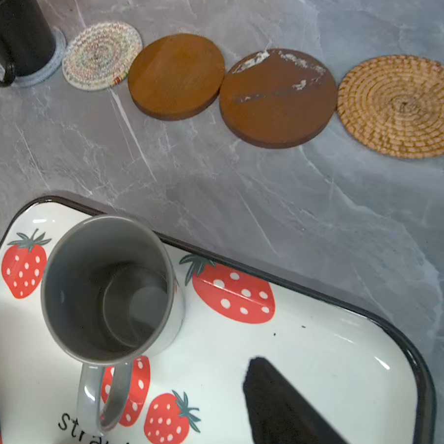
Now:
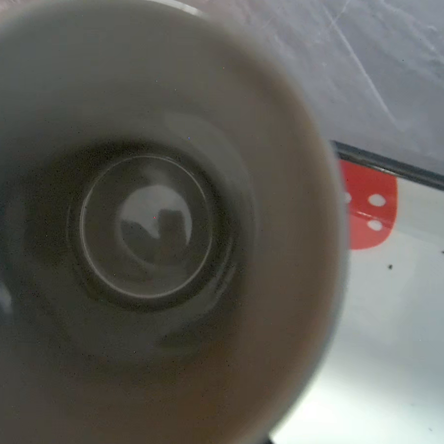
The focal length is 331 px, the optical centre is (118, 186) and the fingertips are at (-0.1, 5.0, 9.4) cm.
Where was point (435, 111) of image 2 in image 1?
[296, 247]
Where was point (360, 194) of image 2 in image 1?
[255, 291]
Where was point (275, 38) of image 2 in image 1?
[211, 205]
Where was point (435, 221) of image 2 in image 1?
[296, 308]
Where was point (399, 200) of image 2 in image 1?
[274, 296]
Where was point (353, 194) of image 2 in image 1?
[251, 291]
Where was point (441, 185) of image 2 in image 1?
[297, 289]
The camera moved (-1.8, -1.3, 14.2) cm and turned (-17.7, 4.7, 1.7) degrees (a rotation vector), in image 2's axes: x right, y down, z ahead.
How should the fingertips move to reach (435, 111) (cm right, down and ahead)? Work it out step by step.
Same point in image 1: (296, 247)
Lens distortion: small
Without the rotation = (296, 247) rotated by (17.7, -4.7, -1.7) degrees = (261, 139)
Parallax in x = 261 - 435 = -174 px
Pixels from centre = 261 - 118 = 143 px
Depth = (focal length · move right - pixels from centre · move ahead) / parallax = (331 · (-1.8) - 143 · 14.2) / (-174) = (-595.8 - 2030.6) / (-174) = -2626.4 / (-174) = 15.1 cm
Right of the camera ≈ 14.5 cm
Down from the camera ≈ -3.2 cm
From the fingertips = (right, down, depth) - fingertips = (14.5, -3.2, 15.1) - (-0.1, 5.0, 9.4) = (14.6, -8.2, 5.7) cm
Would the fingertips close on that exact spot? no
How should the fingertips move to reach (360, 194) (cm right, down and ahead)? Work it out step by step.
Same point in image 1: (255, 291)
Lens distortion: small
Without the rotation = (255, 291) rotated by (17.7, -4.7, -1.7) degrees = (220, 181)
Parallax in x = 220 - 360 = -140 px
Pixels from centre = 220 - 118 = 102 px
Depth = (focal length · move right - pixels from centre · move ahead) / parallax = (331 · (-1.8) - 102 · 14.2) / (-140) = (-595.8 - 1448.4) / (-140) = -2044.2 / (-140) = 14.6 cm
Right of the camera = (x - centre x) · depth / focal length = (360 - 118) · 14.6 / 331 = 10.7 cm
Down from the camera = (y - centre y) · depth / focal length = (194 - 186) · 14.6 / 331 = 0.4 cm
From the fingertips = (right, down, depth) - fingertips = (10.7, 0.4, 14.6) - (-0.1, 5.0, 9.4) = (10.8, -4.6, 5.2) cm
Would the fingertips close on that exact spot? no
